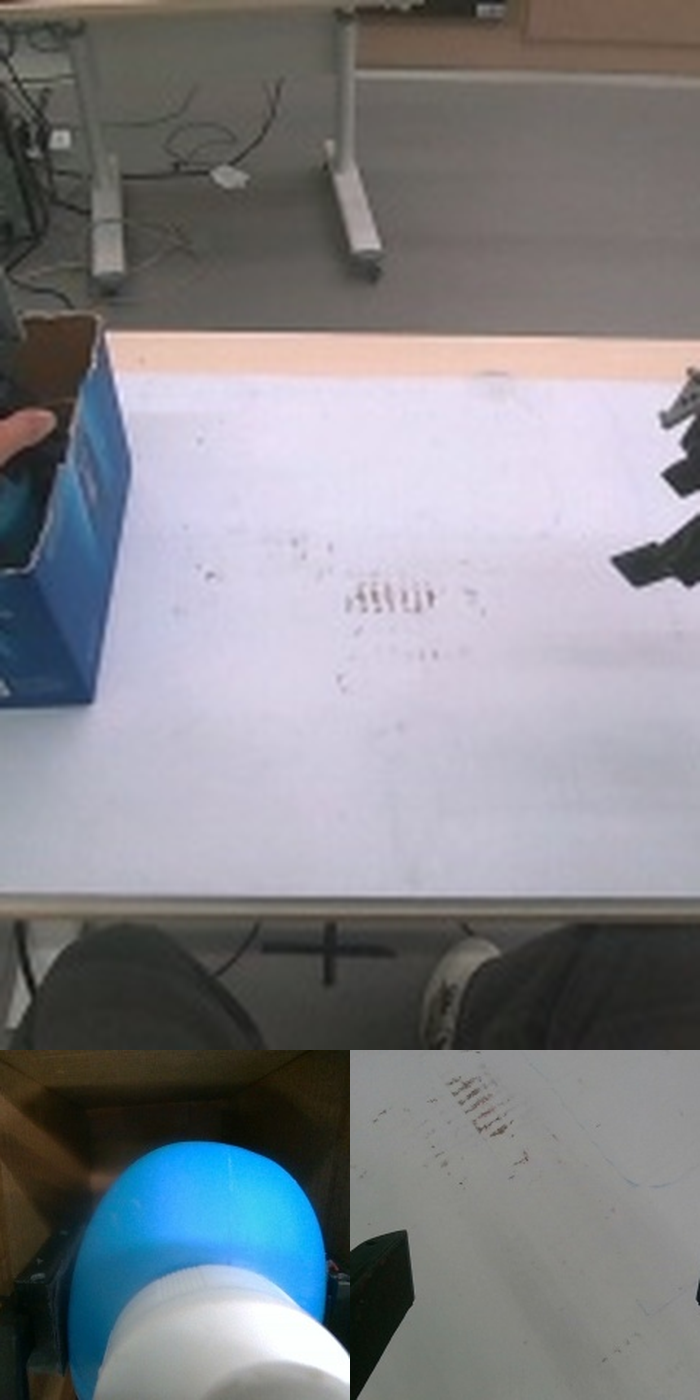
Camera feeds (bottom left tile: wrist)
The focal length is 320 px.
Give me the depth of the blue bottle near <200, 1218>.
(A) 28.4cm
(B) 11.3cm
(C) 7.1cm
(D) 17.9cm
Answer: C
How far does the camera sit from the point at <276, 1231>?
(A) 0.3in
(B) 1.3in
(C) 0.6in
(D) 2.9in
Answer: D
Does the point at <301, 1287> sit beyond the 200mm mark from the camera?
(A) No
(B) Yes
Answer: A
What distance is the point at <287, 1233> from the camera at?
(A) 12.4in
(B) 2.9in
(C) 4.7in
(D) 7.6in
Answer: B
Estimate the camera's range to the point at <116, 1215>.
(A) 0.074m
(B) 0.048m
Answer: A
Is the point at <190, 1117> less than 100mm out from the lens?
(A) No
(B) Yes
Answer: A
